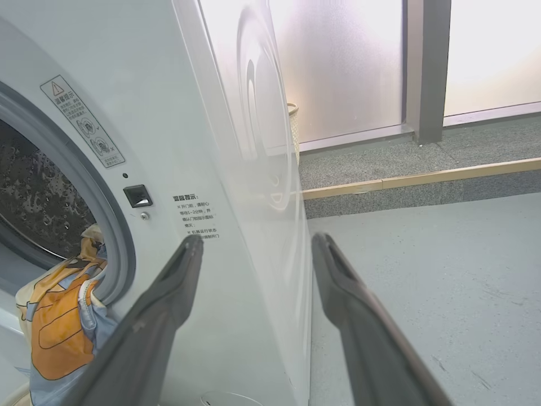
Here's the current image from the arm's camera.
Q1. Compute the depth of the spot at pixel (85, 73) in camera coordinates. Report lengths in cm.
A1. Approx. 19.7 cm

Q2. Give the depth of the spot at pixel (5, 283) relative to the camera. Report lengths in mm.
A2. Approx. 390 mm

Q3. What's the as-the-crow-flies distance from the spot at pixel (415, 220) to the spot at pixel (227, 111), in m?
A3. Approx. 0.848 m

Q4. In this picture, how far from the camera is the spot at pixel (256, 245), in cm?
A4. Approx. 28.7 cm

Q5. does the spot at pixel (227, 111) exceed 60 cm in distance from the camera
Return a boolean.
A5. False

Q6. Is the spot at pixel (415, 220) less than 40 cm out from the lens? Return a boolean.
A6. False

